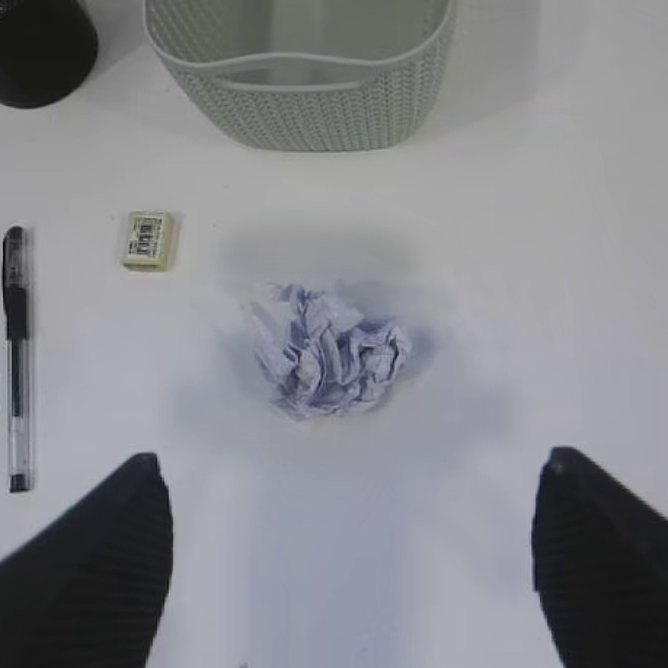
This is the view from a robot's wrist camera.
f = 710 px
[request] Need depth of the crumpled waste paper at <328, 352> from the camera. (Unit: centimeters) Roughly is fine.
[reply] Its depth is about 33 cm.
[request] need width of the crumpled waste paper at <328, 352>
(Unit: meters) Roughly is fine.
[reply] About 0.07 m across.
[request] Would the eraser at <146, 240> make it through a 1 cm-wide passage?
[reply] Nope.
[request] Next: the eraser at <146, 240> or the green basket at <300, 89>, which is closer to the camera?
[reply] The green basket, I think.
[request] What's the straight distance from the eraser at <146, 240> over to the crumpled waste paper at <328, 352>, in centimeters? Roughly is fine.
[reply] Close to 13 cm.
